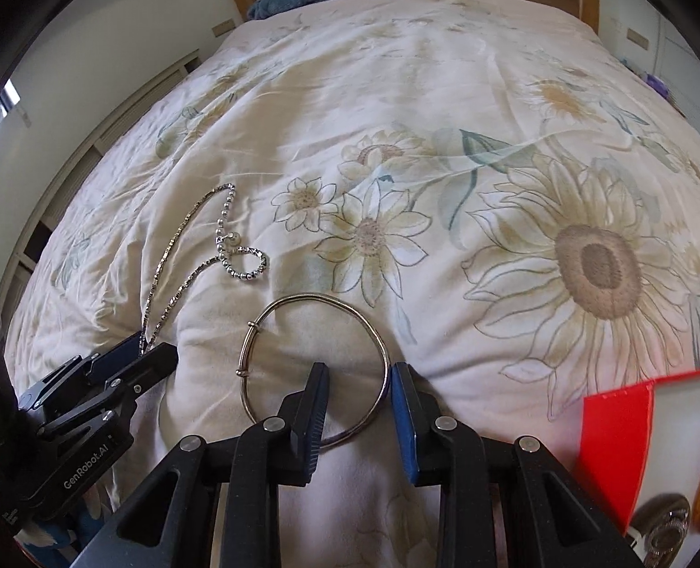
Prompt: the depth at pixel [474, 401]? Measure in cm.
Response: Roughly 7.5 cm.

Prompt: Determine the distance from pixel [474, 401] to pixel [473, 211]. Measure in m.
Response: Around 0.076 m.

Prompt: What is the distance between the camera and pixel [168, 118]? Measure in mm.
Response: Approximately 379 mm.

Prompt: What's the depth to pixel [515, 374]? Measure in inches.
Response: Around 3.0 in.

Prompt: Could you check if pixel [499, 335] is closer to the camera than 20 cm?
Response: yes

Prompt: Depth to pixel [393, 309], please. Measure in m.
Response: Depth: 0.107 m.

